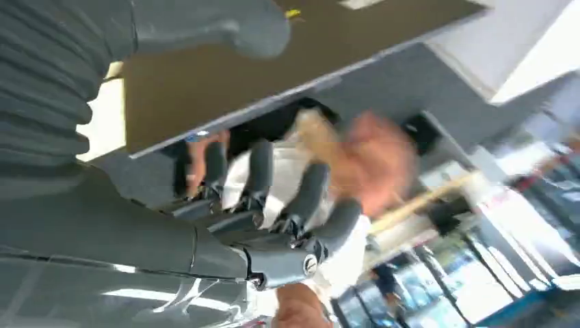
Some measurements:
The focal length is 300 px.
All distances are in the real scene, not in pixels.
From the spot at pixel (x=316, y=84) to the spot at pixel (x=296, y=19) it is 12.3 cm.
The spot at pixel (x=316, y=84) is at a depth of 25.8 cm.
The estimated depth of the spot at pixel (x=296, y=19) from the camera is 33.4 cm.
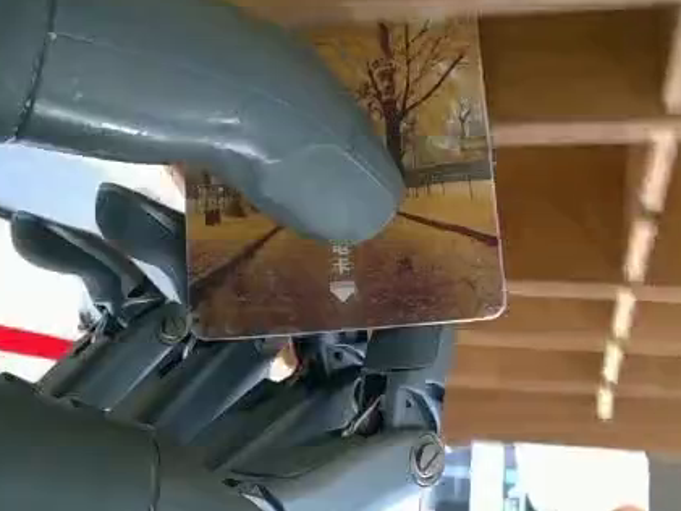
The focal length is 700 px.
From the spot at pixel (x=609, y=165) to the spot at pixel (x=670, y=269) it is 3.2 cm.
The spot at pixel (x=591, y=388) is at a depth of 20.7 cm.
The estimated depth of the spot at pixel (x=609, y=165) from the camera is 17.7 cm.
